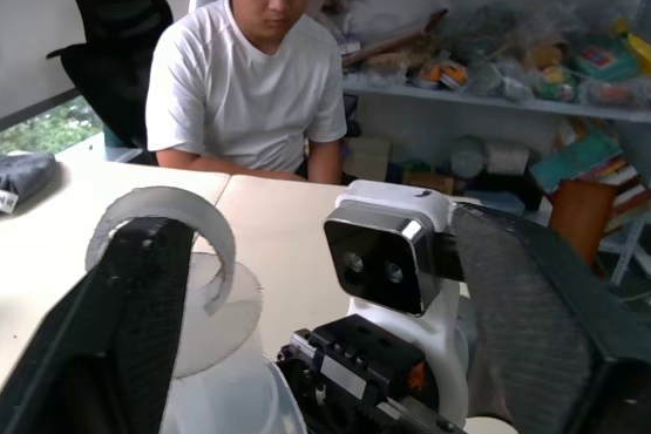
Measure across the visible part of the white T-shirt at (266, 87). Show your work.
Real span ≈ 45.7 cm
Edge pixels: (151, 67), (342, 101)
Span in the image = sqrt((342 - 151)^2 + (101 - 67)^2) = 194 px
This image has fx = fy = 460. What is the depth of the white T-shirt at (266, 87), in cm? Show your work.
Distance from the camera = focal length * real span / span in the image = 460 * 45.7 / 194 = 108.4 cm
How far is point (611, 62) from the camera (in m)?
1.388
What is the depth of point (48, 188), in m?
0.678
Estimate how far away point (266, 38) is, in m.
0.964
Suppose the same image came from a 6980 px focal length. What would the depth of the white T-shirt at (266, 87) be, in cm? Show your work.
Distance from the camera = focal length * real span / span in the image = 6980 * 45.7 / 194 = 1644.3 cm
